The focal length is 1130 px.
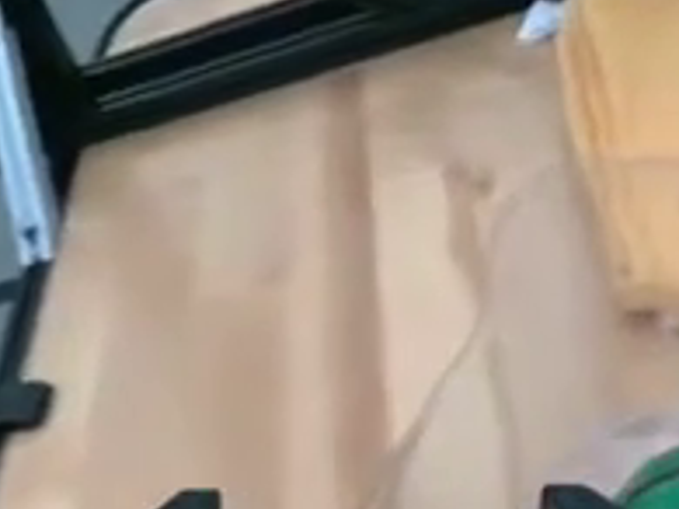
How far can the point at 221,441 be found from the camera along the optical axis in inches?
18.38

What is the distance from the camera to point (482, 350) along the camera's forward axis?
46.1 cm

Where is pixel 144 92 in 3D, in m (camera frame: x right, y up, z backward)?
(-0.120, 0.098, -0.691)

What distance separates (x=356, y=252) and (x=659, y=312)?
15.1 cm

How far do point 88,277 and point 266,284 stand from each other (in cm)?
11.0

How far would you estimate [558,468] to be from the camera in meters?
0.404

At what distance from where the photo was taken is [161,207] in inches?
24.30

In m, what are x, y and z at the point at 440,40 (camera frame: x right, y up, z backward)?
(0.056, 0.120, -0.657)

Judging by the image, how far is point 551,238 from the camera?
1.639ft

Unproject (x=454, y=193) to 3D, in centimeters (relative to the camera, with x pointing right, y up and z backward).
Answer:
(5.4, 2.8, -54.6)

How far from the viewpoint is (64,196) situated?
0.657 metres

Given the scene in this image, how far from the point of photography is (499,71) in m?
0.612

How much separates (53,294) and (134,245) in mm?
50

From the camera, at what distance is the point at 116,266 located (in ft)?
1.939

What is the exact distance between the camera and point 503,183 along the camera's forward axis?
53.8 centimetres
